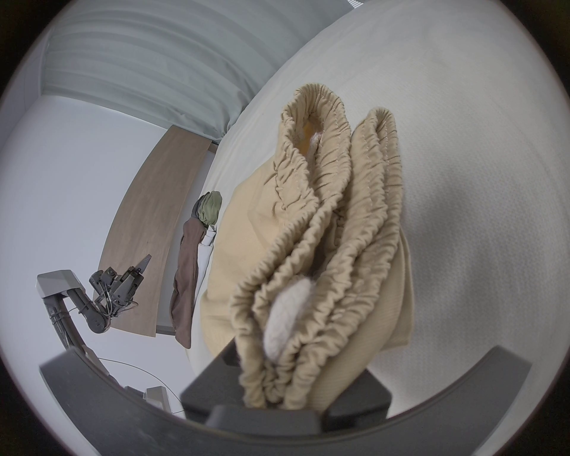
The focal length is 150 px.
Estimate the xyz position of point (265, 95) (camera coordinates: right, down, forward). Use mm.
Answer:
(-81, -574, 534)

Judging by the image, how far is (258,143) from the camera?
335mm

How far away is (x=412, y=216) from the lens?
7.3 centimetres

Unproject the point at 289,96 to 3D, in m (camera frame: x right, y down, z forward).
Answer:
(0.012, -0.314, 0.295)

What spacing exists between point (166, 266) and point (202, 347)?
0.681 meters

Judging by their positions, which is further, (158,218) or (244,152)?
(158,218)

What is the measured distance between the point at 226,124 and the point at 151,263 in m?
1.147

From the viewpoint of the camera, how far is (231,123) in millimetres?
1059

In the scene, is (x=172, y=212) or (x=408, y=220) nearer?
(x=408, y=220)

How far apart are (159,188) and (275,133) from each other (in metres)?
0.972

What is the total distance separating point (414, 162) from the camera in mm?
76

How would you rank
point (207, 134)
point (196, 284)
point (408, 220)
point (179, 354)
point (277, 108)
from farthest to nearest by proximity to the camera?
1. point (207, 134)
2. point (179, 354)
3. point (196, 284)
4. point (277, 108)
5. point (408, 220)

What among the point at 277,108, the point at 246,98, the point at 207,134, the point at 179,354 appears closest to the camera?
the point at 277,108

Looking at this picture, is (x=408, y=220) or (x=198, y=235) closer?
(x=408, y=220)

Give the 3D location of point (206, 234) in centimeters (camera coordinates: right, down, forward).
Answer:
(-20.7, 1.4, 38.6)

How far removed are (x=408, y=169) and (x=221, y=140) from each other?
4.762 feet

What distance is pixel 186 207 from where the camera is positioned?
911 millimetres

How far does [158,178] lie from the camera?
0.826 m

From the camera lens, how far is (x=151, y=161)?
81.4 cm

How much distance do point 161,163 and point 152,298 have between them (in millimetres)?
888

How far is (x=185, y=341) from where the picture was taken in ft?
1.138

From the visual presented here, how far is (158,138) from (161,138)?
0.083 meters

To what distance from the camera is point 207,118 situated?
39.07 inches
